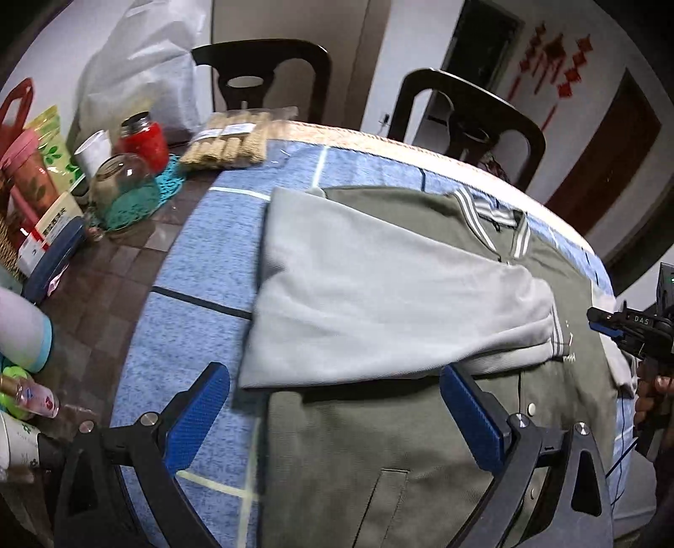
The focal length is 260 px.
Operator: What's the camera depth reading for pixel (186,106) (millimetres)?
Robot: approx. 335 millimetres
Operator: In this picture, how far from the camera is pixel (141,383) (millimetres)?
Robot: approx. 170 millimetres
Operator: Depth of the blue cloth @ (202,261) from the viewer (millimetres)?
Robot: approx. 242 millimetres
Operator: I want to know how far the olive jacket @ (379,443) is from the camera. Give it in millimetres.
Robot: approx. 175 millimetres
Operator: Less than 200 millimetres from the camera: is that where the snack pack @ (228,143) is?
Robot: no
Operator: So how far away from us is pixel (438,385) in this picture (millimetres)?
Robot: approx. 210 millimetres
Operator: How far away does pixel (364,387) sit from the point where this was shot (millimetres)?
Robot: approx. 199 millimetres
